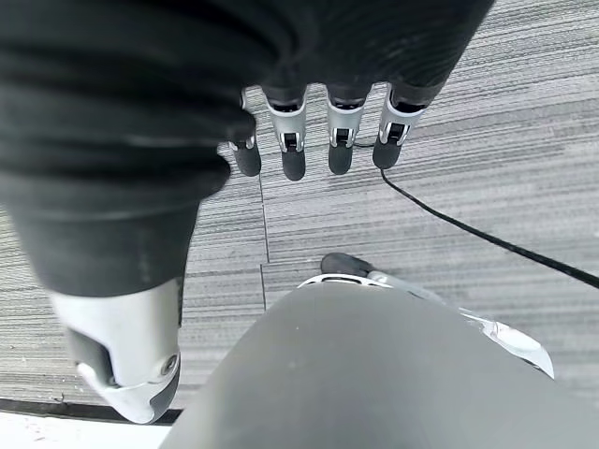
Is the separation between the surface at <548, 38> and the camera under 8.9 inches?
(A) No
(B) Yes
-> A
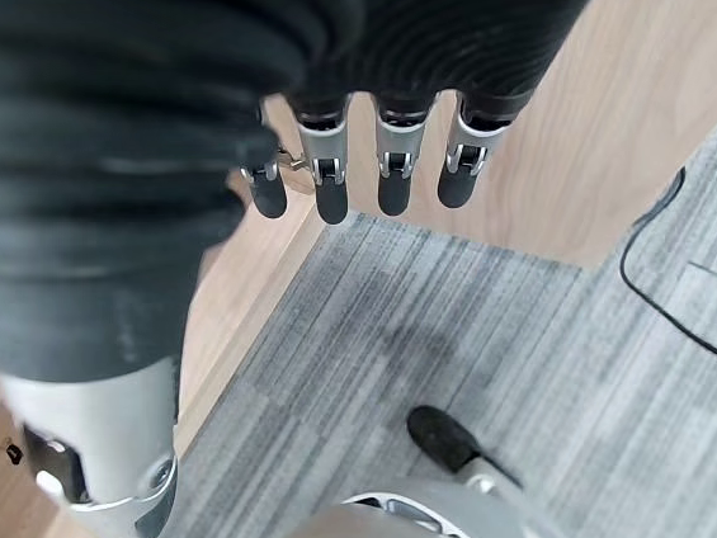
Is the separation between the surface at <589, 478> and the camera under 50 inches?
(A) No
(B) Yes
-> B
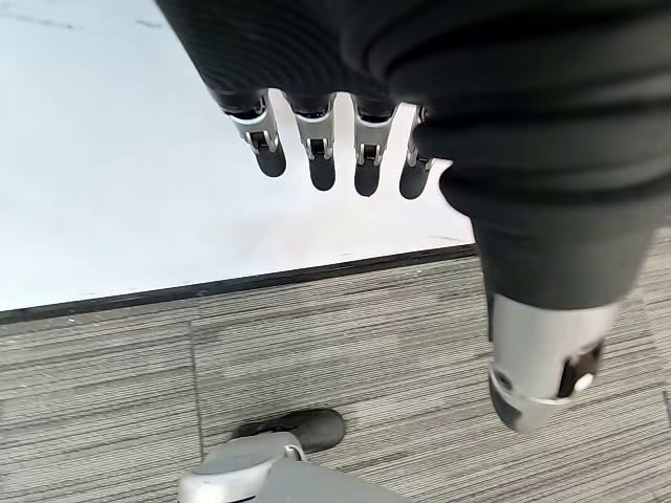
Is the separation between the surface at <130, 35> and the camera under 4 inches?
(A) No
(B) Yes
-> A
